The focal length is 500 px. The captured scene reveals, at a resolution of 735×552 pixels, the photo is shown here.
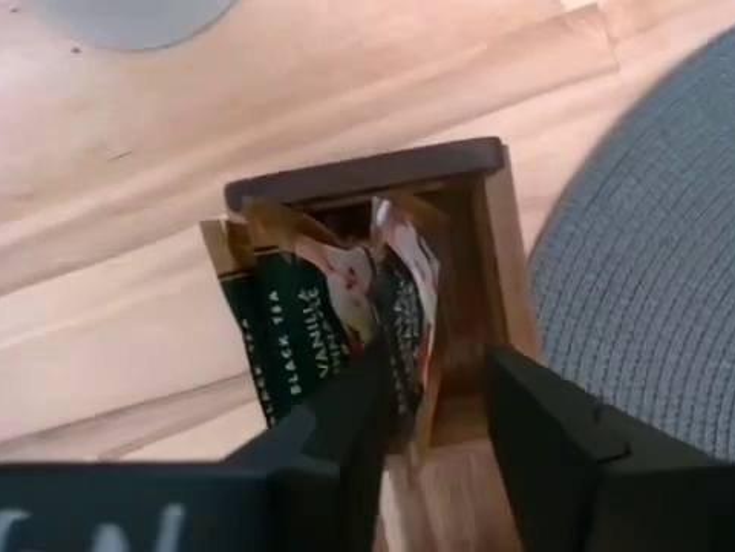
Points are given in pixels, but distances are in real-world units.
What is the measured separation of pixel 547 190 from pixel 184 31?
0.473 ft

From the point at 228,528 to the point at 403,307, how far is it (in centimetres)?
8.8

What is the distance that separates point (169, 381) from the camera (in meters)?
0.19

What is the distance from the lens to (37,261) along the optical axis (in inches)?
7.44

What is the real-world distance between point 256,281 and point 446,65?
11.9 centimetres

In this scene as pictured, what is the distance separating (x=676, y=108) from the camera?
180mm

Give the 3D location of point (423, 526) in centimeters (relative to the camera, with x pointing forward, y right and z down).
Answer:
(19.0, 2.2, 9.7)

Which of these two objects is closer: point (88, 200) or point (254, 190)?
point (254, 190)

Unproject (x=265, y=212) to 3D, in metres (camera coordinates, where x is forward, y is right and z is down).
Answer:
(0.119, -0.024, -0.015)

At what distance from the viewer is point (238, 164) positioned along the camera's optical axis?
0.19 m

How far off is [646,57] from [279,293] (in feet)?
0.55

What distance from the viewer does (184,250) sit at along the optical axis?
18.8 cm

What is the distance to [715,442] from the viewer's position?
0.19m

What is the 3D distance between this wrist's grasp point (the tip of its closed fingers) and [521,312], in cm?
3.9

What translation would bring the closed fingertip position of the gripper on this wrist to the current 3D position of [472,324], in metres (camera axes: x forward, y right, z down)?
(0.070, 0.022, -0.003)

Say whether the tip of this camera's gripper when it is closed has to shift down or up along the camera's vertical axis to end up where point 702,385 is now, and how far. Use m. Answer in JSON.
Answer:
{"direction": "down", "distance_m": 0.023}

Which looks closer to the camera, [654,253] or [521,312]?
[521,312]

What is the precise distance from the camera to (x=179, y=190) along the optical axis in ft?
0.61

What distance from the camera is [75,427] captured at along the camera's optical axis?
0.19 meters

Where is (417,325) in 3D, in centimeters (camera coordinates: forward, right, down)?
(12.7, 1.3, 1.3)

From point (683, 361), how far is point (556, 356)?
5.1 centimetres

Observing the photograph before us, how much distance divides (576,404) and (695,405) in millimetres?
152

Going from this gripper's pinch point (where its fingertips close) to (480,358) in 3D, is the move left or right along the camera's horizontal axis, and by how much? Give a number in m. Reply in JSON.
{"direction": "right", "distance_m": 0.026}

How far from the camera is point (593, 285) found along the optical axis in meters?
0.18

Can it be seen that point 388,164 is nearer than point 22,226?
Yes
